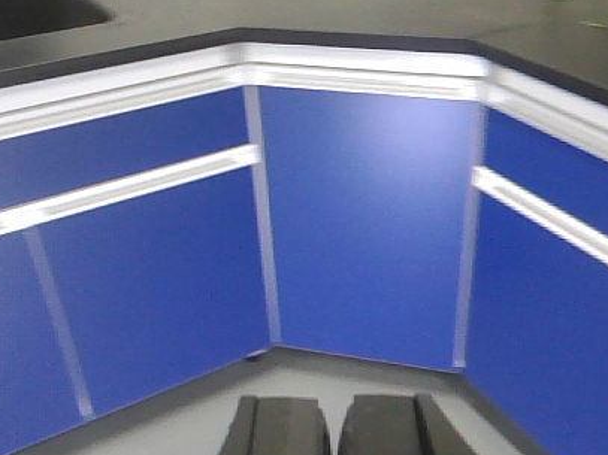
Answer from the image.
From the look of it, the point at (224, 84) is one hundred twenty-one centimetres from the camera.
Between the point at (315, 184) and the point at (569, 290), the more distant from the lens is the point at (315, 184).
From the camera's viewpoint, the farther of the point at (305, 296) and the point at (595, 387) is the point at (305, 296).
The point at (18, 206) has a depth from the camera of one hundred thirteen centimetres.
The scene depth at the point at (487, 410) is one hundred forty centimetres.
